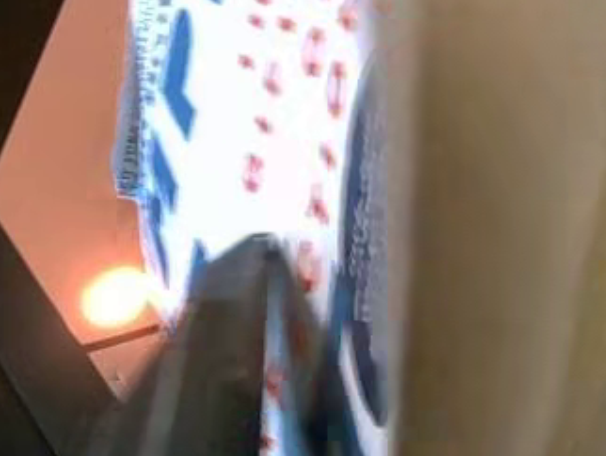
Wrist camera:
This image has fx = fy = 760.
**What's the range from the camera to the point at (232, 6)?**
12.8 centimeters

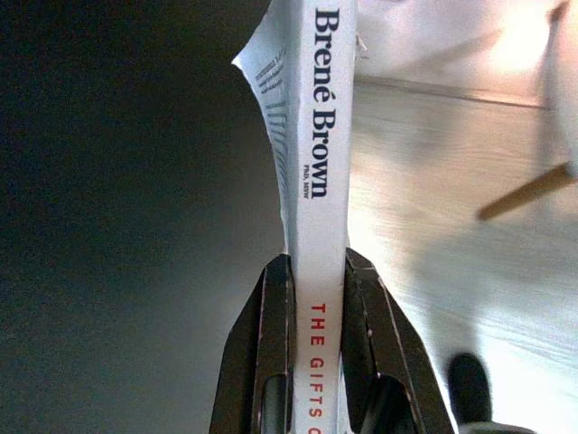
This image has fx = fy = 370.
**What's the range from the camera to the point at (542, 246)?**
57.0 centimeters

